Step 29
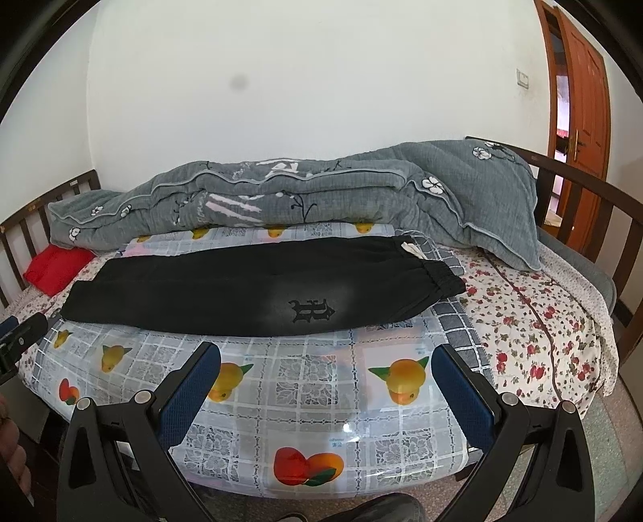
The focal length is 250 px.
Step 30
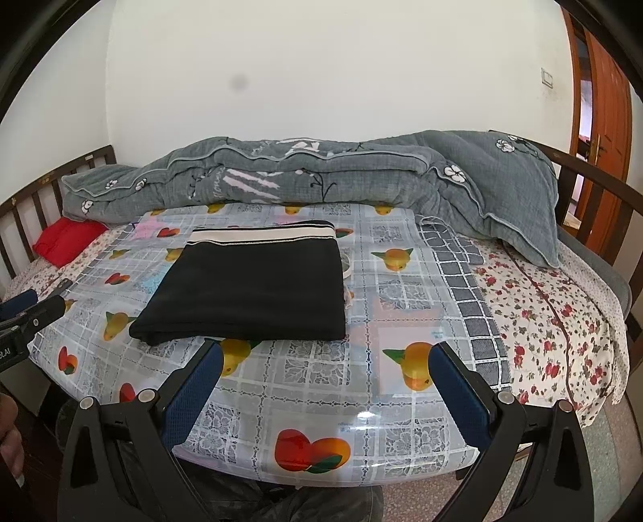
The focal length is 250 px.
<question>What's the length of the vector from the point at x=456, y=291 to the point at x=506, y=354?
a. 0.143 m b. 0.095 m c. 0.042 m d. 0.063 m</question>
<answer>a.</answer>
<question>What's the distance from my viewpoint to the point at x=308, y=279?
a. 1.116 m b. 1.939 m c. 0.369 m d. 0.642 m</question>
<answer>c.</answer>
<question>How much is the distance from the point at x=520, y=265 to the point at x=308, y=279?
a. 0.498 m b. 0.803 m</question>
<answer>a.</answer>
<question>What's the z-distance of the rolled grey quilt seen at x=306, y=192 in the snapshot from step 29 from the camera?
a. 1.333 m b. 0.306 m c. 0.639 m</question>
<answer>c.</answer>
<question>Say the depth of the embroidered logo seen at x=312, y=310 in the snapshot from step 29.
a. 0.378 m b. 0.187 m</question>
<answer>a.</answer>
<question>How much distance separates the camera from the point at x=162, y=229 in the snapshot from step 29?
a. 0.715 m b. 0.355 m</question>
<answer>a.</answer>
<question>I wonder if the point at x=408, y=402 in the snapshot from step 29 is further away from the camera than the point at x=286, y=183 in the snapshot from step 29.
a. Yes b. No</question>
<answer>b.</answer>
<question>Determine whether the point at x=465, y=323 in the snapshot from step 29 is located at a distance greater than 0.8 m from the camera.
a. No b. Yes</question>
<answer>a.</answer>
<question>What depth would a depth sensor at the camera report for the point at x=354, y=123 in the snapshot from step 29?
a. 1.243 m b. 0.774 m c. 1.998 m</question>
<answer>b.</answer>
